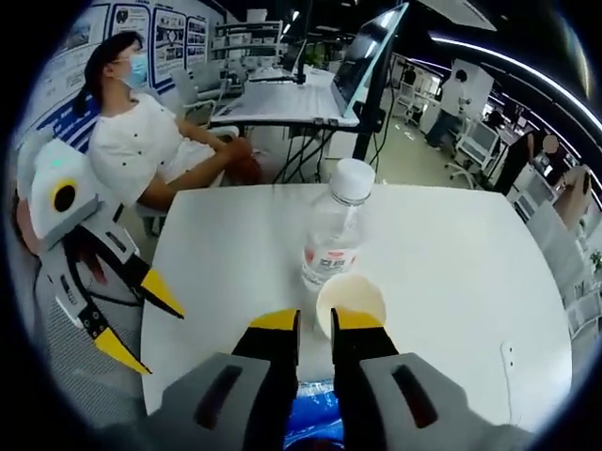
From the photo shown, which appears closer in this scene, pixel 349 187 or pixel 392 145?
pixel 349 187

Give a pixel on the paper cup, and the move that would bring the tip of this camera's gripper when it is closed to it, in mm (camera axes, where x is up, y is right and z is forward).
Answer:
(350, 303), offset (-27, 28, 54)

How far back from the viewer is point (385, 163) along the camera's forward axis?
2201mm

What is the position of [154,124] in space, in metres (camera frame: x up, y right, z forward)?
(0.299, -0.487, 0.426)

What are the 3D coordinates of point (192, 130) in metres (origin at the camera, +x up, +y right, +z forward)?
(0.357, -0.468, 0.633)

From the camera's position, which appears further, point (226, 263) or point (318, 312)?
point (226, 263)

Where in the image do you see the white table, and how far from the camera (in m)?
[452, 272], 0.297 m

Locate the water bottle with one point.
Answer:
(334, 235)

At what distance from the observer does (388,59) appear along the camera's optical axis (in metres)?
0.287

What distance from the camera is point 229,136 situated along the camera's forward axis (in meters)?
0.838

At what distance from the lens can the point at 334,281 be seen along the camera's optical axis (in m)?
0.185

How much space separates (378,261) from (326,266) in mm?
144

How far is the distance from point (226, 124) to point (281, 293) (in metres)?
0.295

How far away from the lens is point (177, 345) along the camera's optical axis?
0.172 m

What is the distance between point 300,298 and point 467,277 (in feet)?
1.062

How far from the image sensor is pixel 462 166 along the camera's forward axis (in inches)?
95.84

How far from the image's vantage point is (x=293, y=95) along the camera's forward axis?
16.18 inches

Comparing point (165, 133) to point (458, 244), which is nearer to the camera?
point (458, 244)

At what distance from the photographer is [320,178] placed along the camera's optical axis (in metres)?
0.864

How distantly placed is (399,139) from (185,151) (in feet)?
10.368
